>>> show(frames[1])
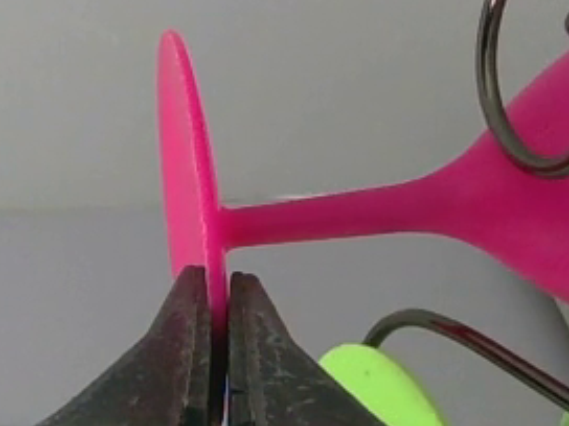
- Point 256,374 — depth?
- 9.5cm or so.
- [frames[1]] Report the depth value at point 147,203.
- Around 55.8cm.
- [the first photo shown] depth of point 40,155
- That's 48.9cm.
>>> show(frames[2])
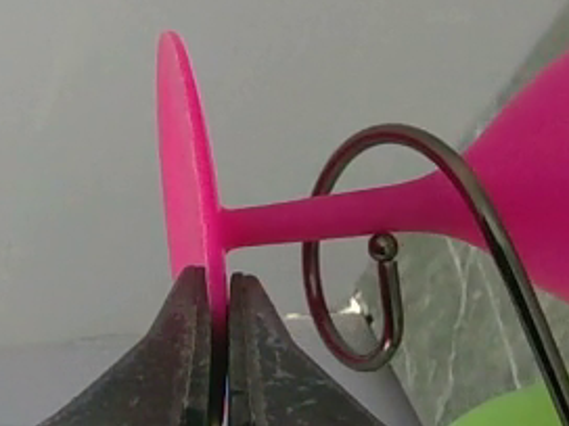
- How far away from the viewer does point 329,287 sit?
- Estimated at 68.7cm.
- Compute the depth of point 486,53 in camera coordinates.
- Roughly 53.1cm.
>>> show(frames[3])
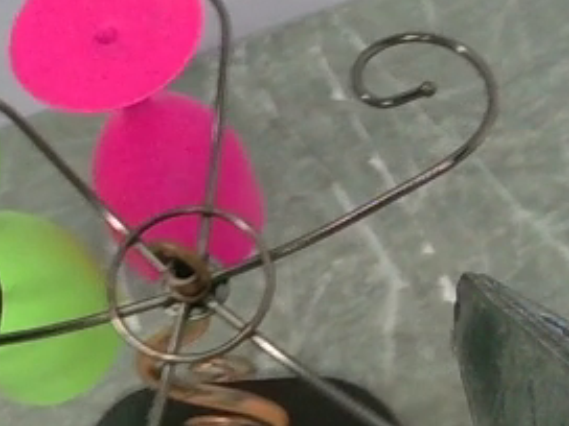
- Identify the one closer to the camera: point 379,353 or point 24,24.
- Point 24,24.
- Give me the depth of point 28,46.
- Around 30.1cm.
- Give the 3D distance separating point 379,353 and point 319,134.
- About 19.0cm, straight-line.
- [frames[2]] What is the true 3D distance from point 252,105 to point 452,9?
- Somewhere around 13.2cm.
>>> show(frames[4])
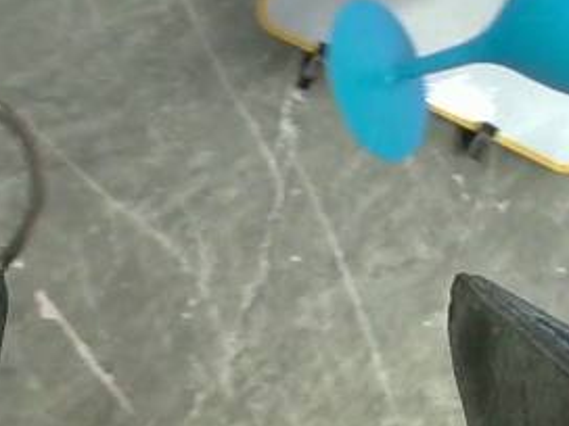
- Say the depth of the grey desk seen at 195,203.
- Estimated at 59.0cm.
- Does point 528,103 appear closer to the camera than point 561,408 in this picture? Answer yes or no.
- No
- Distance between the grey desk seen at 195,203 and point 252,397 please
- They're about 14.3cm apart.
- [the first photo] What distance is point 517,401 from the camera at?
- Close to 57.1cm.
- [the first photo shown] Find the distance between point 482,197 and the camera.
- It's roughly 15.8cm from the lens.
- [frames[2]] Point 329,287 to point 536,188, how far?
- About 53.4cm.
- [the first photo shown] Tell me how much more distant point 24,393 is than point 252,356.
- Point 24,393 is 35.1cm farther back.
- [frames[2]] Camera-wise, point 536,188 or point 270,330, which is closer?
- Going with point 270,330.
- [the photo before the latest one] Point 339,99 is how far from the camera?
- I'd say 69.1cm.
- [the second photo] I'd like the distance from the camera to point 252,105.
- Looks like 48.4cm.
